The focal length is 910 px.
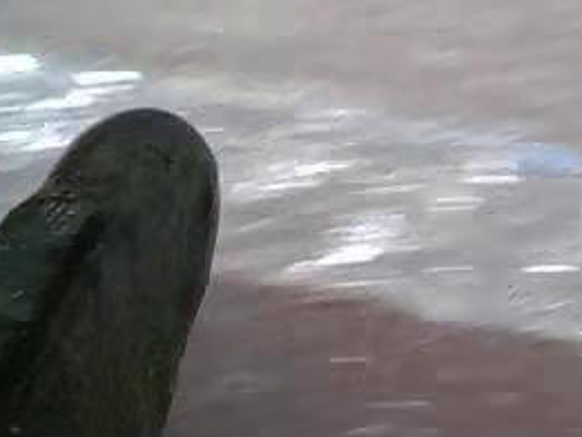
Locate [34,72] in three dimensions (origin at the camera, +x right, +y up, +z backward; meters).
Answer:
(-0.059, 0.035, -0.224)

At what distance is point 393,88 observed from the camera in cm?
21.7

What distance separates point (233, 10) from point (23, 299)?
0.181m

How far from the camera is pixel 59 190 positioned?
0.084m

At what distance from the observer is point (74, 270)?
0.237 ft

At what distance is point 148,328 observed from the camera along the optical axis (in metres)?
0.085

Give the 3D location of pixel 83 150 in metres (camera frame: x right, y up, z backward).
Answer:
(-0.020, 0.007, -0.094)

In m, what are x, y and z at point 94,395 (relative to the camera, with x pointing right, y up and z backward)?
(-0.014, -0.013, -0.074)

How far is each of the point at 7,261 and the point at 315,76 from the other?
0.152 metres

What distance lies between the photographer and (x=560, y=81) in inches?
8.94

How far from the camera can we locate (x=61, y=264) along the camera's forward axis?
72 millimetres

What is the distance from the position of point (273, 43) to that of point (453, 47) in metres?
0.047

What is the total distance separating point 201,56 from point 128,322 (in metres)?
0.152

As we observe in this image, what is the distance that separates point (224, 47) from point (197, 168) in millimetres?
131

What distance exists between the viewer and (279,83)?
217 millimetres

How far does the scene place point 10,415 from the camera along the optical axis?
0.065m

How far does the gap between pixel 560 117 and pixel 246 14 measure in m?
0.086

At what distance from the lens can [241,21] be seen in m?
0.237
